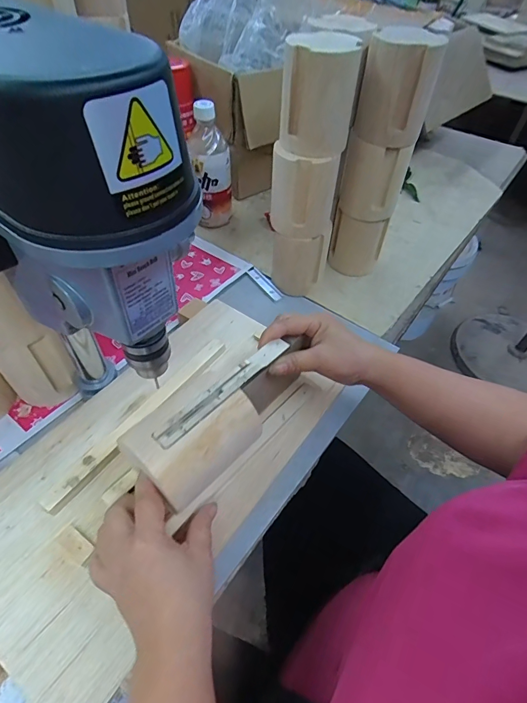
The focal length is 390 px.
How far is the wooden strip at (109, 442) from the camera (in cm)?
41.3
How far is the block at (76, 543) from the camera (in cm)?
32.9
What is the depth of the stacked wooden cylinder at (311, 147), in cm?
50.0
